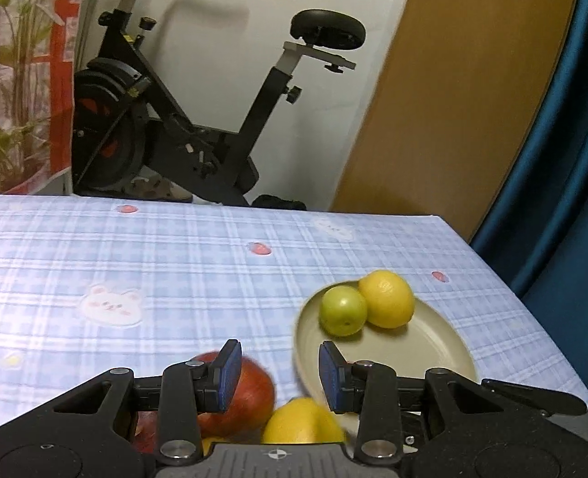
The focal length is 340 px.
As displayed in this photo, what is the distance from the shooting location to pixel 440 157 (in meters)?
0.61

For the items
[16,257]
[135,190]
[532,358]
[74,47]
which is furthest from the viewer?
[135,190]

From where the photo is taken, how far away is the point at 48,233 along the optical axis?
0.33m

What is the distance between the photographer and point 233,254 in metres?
0.39

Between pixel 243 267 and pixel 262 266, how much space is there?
0.02 metres

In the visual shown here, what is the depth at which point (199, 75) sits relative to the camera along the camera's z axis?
115.7 cm

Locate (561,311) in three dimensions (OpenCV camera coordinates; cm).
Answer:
(47.7, 11.3, 46.4)

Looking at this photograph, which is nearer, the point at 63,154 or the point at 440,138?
the point at 440,138

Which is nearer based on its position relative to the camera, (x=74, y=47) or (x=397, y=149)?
(x=397, y=149)

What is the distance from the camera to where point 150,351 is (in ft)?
0.84

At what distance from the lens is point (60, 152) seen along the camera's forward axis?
2.958 ft

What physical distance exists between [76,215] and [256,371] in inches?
12.41

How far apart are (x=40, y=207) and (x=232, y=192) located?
748 millimetres

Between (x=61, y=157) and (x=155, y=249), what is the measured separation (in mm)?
862

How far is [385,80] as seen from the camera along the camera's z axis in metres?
0.56

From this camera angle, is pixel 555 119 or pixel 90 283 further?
pixel 555 119

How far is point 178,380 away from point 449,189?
66.1 cm

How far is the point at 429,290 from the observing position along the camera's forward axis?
440 millimetres

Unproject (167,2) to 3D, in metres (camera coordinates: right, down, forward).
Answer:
(-0.457, -0.904, 1.007)

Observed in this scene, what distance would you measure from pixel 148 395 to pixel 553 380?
1.667ft

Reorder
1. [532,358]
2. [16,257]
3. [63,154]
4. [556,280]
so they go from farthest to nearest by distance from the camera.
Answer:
[63,154], [556,280], [532,358], [16,257]

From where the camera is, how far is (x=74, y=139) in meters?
1.01

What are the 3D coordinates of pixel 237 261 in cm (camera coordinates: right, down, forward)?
(-6.3, 2.5, 38.0)
